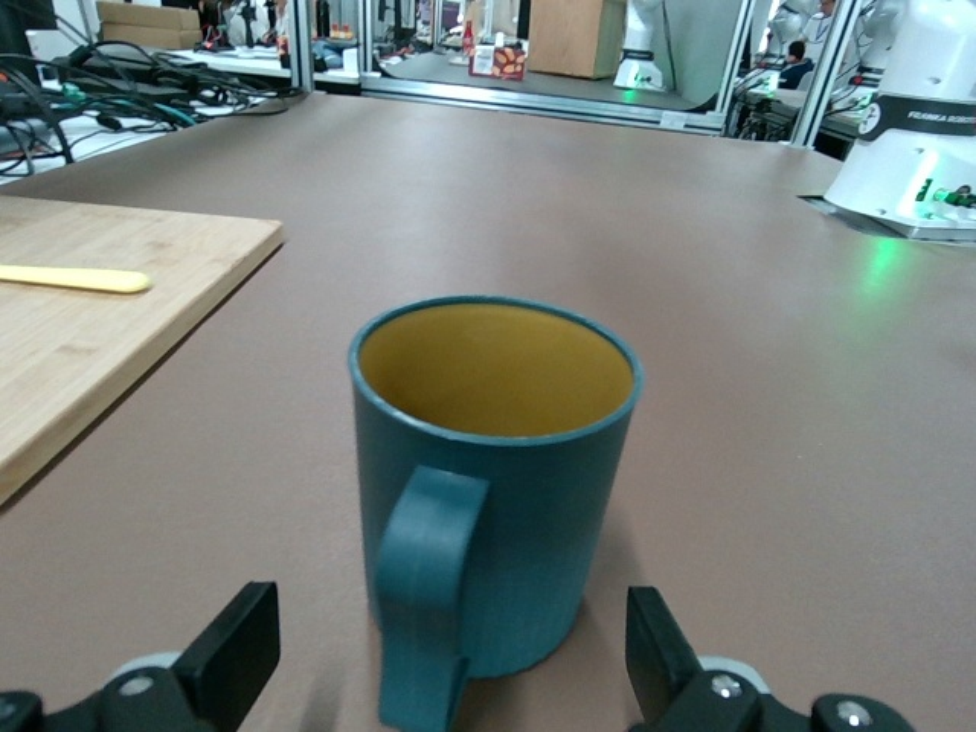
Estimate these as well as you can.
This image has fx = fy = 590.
(1) If the frame stays fixed, which way must the picture move to put the cutting board located at (x=77, y=346) in the centre, left or right? Answer in JSON.
Solution: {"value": "right"}
(2) If the robot kept only the right half of the image, would the part of the cutting board located at (x=77, y=346) still be visible? Answer in JSON.
Solution: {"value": "no"}
